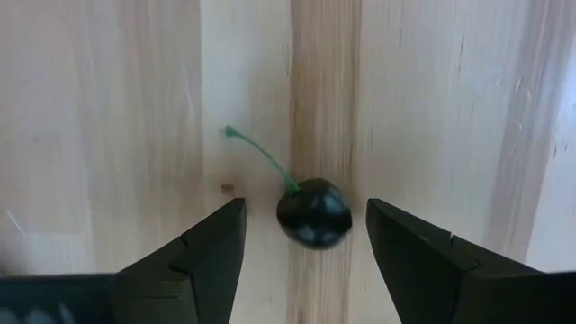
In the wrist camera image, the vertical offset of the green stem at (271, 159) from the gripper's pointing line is 0.019 m up.
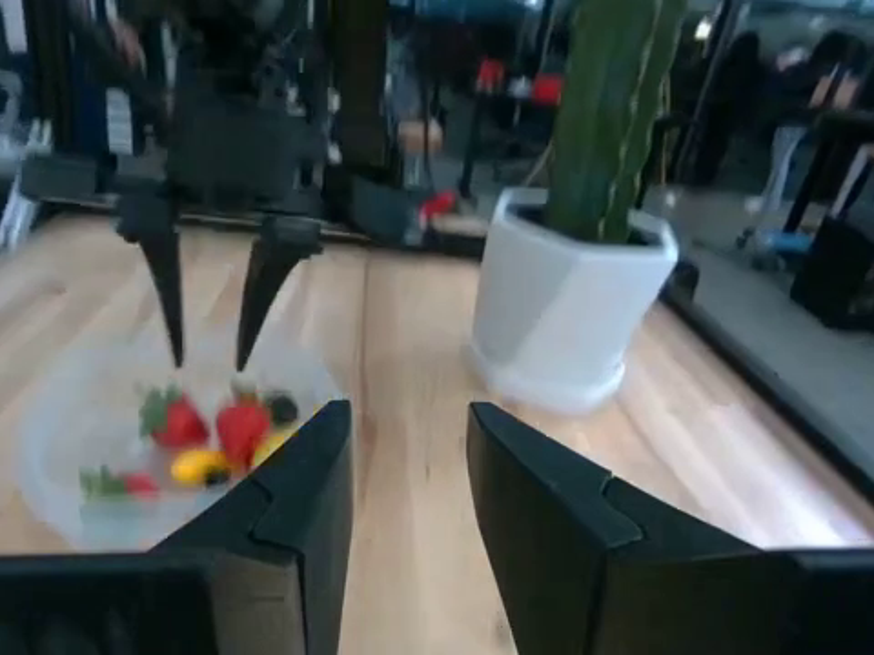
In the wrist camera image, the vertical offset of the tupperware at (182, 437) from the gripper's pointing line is 0.133 m down.
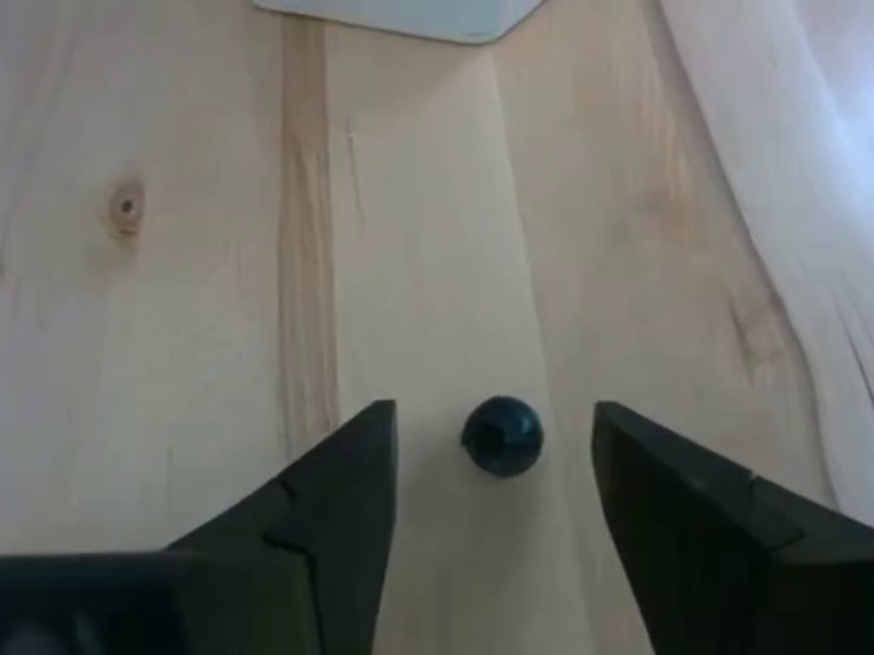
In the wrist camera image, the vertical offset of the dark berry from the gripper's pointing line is 0.004 m down.
